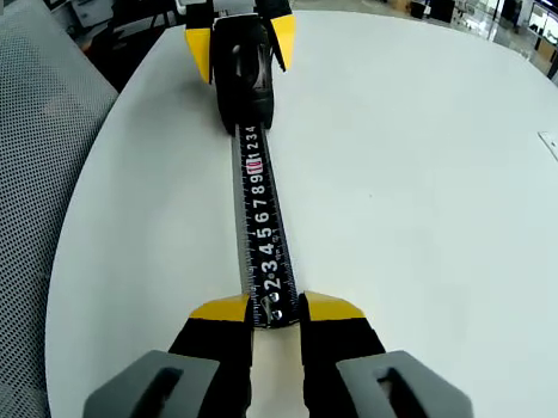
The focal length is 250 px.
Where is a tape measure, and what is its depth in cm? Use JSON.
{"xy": [269, 280], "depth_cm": 11.7}
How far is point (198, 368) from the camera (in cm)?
5.3
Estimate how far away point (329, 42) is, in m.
0.339
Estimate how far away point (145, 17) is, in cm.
79.3
